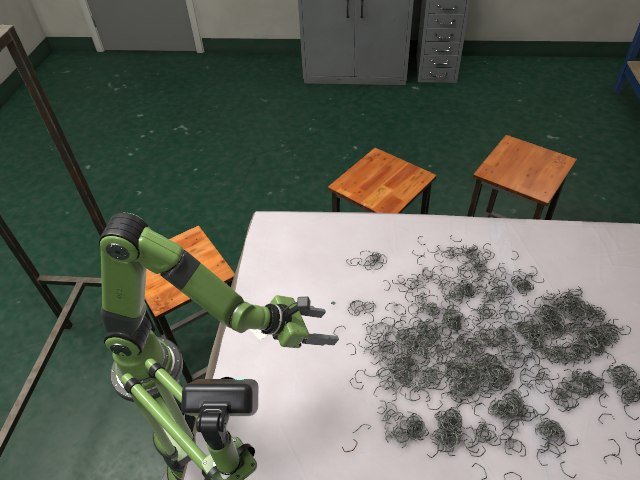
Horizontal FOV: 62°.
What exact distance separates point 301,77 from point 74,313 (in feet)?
7.768

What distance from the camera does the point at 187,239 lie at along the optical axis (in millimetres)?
1988

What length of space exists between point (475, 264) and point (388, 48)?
7.955ft

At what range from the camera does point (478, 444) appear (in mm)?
1297

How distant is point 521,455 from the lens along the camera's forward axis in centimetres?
127.3

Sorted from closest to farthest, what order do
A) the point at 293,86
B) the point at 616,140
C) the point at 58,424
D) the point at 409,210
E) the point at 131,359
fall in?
the point at 131,359 → the point at 58,424 → the point at 409,210 → the point at 616,140 → the point at 293,86

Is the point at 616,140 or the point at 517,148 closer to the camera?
the point at 517,148

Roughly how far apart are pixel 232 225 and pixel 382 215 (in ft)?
4.219

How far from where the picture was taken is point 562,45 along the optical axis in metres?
3.987

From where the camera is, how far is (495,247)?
1.734 meters

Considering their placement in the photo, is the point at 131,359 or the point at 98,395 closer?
the point at 131,359

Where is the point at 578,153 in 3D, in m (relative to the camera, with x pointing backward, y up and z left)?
(-3.247, 0.528, -1.578)

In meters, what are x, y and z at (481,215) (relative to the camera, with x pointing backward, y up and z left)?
(-2.913, 0.134, -0.884)

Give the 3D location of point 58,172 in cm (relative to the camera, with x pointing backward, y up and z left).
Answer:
(-331.9, 42.1, 163.1)

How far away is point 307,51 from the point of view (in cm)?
373.7

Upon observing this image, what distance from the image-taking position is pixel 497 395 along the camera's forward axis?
4.535 feet

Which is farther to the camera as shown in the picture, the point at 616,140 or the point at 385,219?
the point at 616,140

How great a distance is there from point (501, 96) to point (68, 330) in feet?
10.104

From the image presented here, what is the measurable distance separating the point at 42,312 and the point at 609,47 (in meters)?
4.166

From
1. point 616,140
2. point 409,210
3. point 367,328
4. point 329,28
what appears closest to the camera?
point 367,328

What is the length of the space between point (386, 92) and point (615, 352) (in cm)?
273.5

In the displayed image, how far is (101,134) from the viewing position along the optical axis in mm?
3584

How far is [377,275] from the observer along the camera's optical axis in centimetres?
167.3
